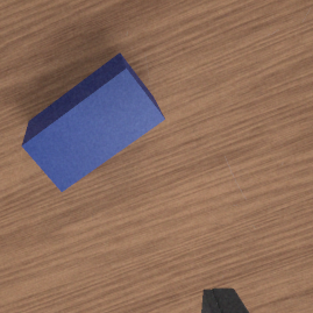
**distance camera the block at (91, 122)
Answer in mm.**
~238 millimetres.

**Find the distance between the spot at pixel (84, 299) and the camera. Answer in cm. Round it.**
~32 centimetres.

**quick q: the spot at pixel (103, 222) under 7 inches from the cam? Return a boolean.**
False

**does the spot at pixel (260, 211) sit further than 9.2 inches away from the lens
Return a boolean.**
True

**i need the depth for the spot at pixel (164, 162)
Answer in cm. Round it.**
~29 centimetres.

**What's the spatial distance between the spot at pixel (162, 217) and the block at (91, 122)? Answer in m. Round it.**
~0.09 metres.

